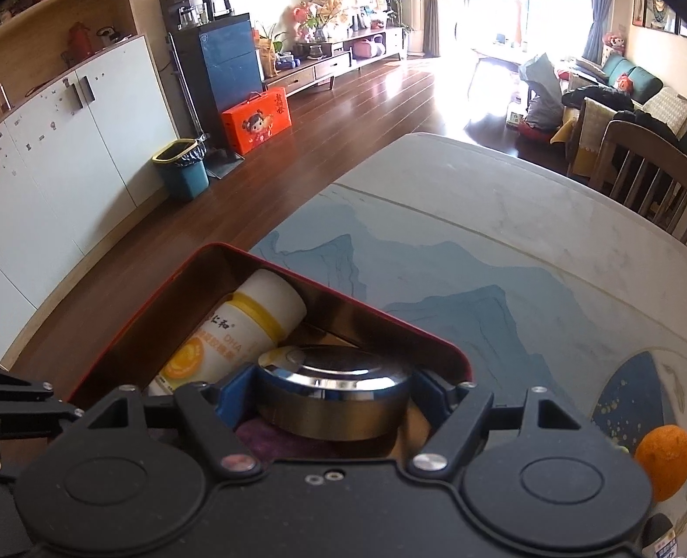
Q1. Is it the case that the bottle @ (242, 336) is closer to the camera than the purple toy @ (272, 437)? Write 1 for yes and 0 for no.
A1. 0

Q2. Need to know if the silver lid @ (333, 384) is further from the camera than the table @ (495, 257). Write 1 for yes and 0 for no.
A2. 0

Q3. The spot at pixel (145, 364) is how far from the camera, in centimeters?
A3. 18.4 cm.

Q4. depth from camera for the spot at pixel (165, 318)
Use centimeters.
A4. 19.1 cm.

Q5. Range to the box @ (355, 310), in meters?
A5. 0.180 m.

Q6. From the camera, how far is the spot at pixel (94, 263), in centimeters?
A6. 137.3 cm.

